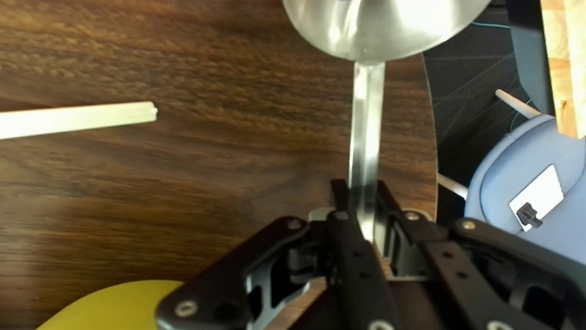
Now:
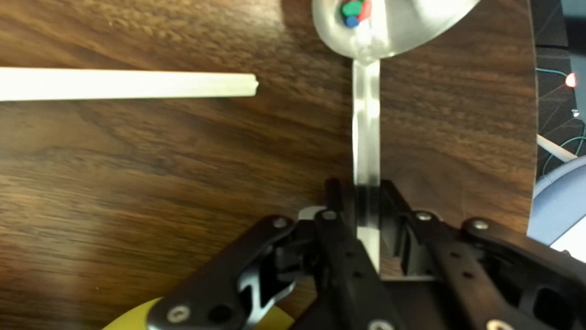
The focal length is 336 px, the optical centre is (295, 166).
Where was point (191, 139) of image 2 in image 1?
[101, 163]
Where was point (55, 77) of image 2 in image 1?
out of view
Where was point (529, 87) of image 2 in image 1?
[421, 89]
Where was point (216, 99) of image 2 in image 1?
[119, 126]
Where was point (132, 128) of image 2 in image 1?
[41, 158]
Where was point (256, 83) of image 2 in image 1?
[155, 109]
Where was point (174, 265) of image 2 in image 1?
[105, 272]
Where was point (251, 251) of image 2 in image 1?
on the gripper
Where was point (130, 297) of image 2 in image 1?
[69, 302]
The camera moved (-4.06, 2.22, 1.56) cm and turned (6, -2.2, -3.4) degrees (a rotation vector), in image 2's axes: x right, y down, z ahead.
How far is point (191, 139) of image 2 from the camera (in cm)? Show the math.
In image 1: (101, 163)
Lens distortion: small
Without the rotation = (101, 163) rotated by (-6, 2.2, 3.4) degrees = (117, 187)
Disparity in x = 117 - 191 = -74 px
Pixels from centre = 117 - 295 = -178 px
Depth = (focal length * move right - pixels from centre * move ahead) / disparity = (336 * (-4.06) - (-178) * 1.56) / (-74) = (-1364.16 - (-277.68)) / (-74) = -1086.48 / (-74) = 14.7 cm
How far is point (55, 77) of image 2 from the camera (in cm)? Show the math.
In image 1: out of view, so can't triangulate
Estimated depth ≈ 12.1 cm
